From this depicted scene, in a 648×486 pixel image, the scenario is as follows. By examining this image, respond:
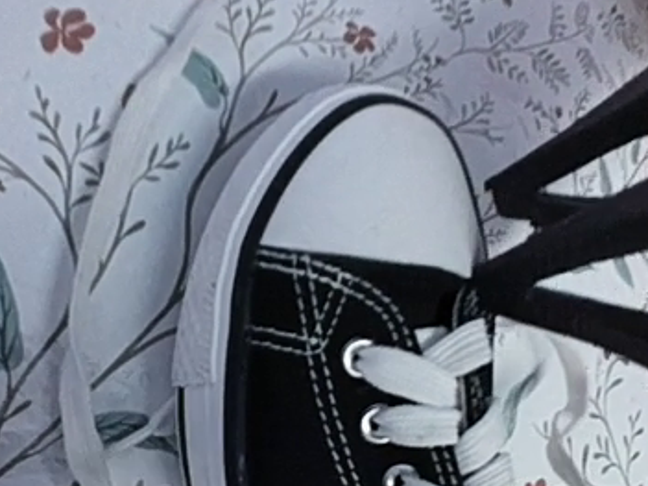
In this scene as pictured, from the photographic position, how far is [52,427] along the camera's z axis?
141mm

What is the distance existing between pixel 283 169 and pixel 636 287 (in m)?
0.209

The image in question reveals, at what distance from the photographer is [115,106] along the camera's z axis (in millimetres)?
169

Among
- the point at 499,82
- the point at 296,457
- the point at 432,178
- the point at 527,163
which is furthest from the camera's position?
the point at 499,82

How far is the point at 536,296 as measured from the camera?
0.546ft

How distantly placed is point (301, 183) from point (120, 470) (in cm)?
8.6

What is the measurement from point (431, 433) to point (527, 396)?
0.098 meters

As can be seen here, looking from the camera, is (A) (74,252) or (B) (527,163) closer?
(A) (74,252)

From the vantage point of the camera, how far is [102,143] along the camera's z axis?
0.165m

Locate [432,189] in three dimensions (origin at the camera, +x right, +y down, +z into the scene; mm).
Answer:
(29, -14, 166)

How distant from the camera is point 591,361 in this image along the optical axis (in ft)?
0.819

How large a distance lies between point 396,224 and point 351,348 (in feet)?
0.111

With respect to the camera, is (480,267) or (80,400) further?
(480,267)

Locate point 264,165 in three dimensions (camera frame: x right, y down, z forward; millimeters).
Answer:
(-15, -19, 154)

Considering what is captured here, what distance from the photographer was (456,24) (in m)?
0.253

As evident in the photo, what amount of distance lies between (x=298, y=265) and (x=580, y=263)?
7.1 cm

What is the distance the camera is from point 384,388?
0.473 ft

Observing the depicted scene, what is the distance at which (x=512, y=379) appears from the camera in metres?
0.223

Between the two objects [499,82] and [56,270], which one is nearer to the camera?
[56,270]

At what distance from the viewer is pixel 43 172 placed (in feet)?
0.506

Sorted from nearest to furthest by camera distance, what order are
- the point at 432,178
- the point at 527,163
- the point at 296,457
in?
the point at 296,457 < the point at 432,178 < the point at 527,163

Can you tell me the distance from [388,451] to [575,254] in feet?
0.219

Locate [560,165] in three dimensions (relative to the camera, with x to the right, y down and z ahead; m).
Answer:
(0.078, -0.026, 0.196)
